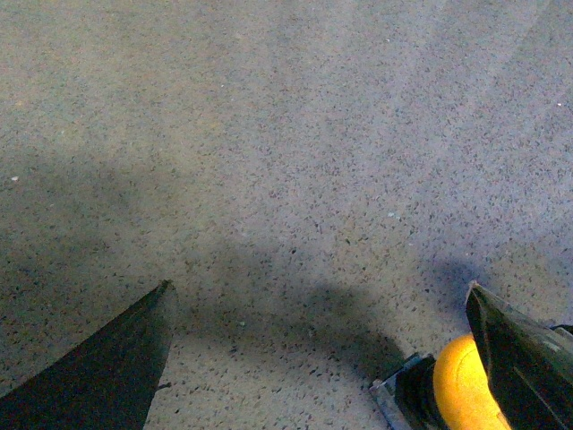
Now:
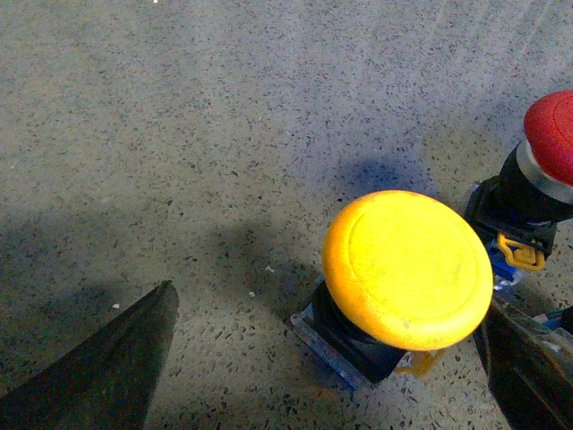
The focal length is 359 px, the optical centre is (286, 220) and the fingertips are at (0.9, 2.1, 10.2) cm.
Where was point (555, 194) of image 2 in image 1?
out of view
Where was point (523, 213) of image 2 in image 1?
out of view
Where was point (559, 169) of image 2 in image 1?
out of view
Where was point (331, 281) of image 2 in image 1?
[440, 392]
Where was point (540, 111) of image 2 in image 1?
out of view
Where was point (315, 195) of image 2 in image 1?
[408, 280]
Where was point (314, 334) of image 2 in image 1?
[390, 401]
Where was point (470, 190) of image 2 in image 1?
[541, 316]
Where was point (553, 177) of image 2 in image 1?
out of view
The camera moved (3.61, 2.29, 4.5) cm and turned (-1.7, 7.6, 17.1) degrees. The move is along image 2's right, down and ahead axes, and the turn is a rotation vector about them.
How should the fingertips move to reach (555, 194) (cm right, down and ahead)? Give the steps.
Match in image 1: out of view, so can't triangulate
Estimated depth ≈ 10.9 cm
Right of the camera = (x - centre x) · depth / focal length = (555 - 286) · 10.9 / 359 = 8.2 cm
Down from the camera = (y - centre y) · depth / focal length = (194 - 220) · 10.9 / 359 = -0.8 cm
From the fingertips = (right, down, depth) - fingertips = (8.2, -0.8, 10.9) - (0.9, 2.1, 10.2) = (7.3, -2.9, 0.7) cm
Would closing now pinch that exact spot? no
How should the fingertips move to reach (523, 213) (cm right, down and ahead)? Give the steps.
Match in image 1: out of view, so can't triangulate
Estimated depth ≈ 12.2 cm
Right of the camera ≈ 8.2 cm
Down from the camera ≈ -0.2 cm
From the fingertips = (right, down, depth) - fingertips = (8.2, -0.2, 12.2) - (0.9, 2.1, 10.2) = (7.3, -2.3, 2.0) cm
Would closing now pinch that exact spot? no
